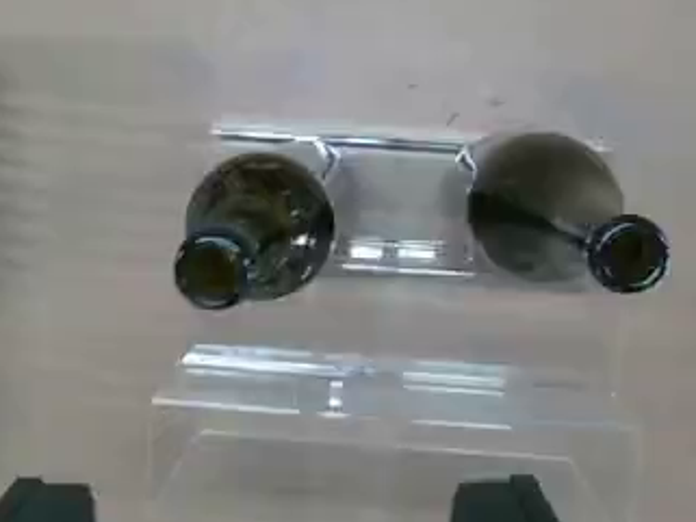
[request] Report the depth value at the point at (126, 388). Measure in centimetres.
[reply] About 64.7 centimetres from the camera.
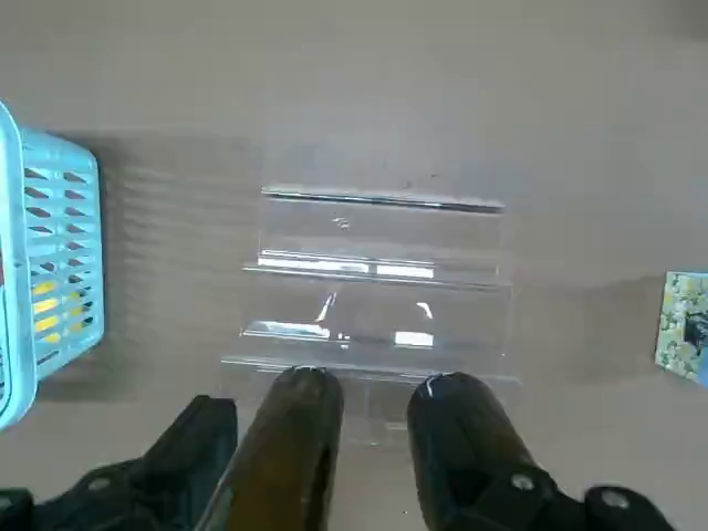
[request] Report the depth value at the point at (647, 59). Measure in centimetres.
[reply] About 49.3 centimetres from the camera.
